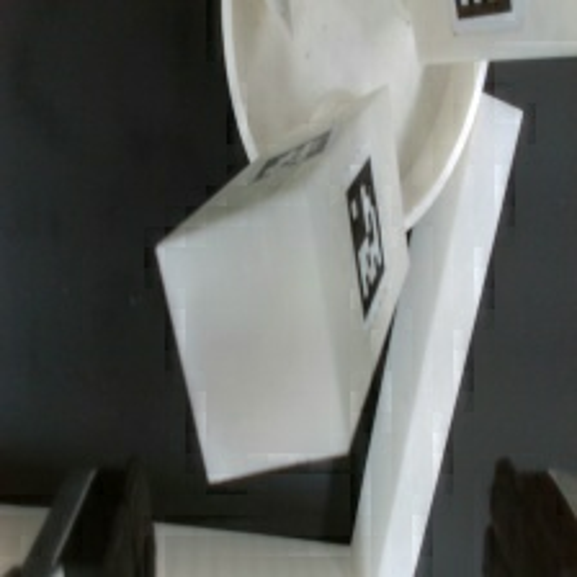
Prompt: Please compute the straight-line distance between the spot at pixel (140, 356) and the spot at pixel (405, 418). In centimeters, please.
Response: about 12.5 centimetres

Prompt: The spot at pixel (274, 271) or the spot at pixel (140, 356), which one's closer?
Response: the spot at pixel (274, 271)

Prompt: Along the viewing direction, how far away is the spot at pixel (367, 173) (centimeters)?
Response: about 11.1 centimetres

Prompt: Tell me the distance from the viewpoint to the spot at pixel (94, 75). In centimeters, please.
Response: about 16.1 centimetres

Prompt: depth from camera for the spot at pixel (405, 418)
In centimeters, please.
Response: about 19.2 centimetres

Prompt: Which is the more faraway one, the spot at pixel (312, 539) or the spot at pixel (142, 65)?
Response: the spot at pixel (312, 539)

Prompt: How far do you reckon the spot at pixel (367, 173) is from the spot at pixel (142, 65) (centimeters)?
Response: about 10.1 centimetres

